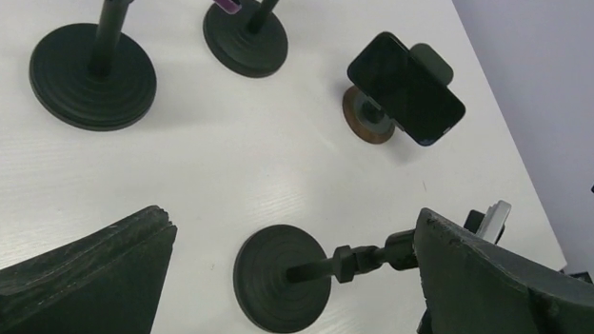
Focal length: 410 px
Q: Suppose the image is cut down the middle and the two halves trade places. Would the dark phone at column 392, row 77 then sit in the left-hand half?
A: Yes.
Q: Splitting the image down the middle and listing items per half, on which half's list, left or right, does the black base plate at column 98, row 104 not appear?
A: Right.
Q: Annotating this image, I draw a line starting at the gripper and ending at the dark phone. Does it head right or left?
A: Right.
